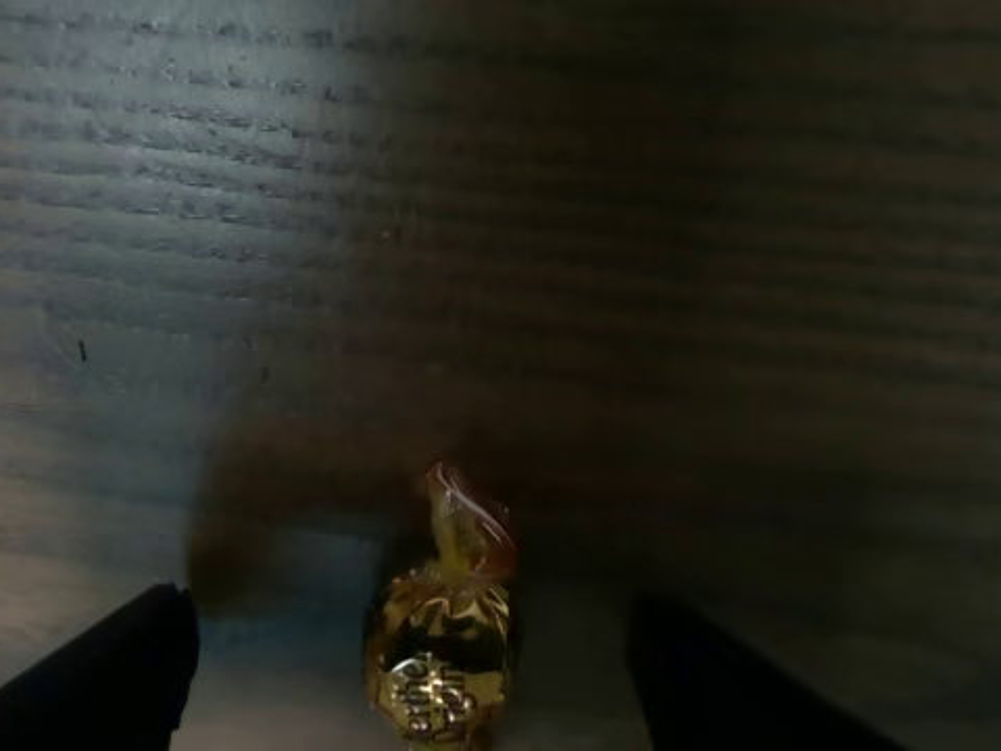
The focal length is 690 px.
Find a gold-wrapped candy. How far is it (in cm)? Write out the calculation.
Location: (441, 618)
Endpoints: (374, 605), (510, 608)
Span in the image = √((510 - 374)² + (608 - 605)²) = 136 px
Actual span ≈ 1.8 cm
Depth = focal length × actual span / span in the image = 690 × 1.8 / 136 = 9.1 cm
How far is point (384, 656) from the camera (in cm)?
8.9
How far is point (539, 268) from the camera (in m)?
0.083
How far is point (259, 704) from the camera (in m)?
0.108
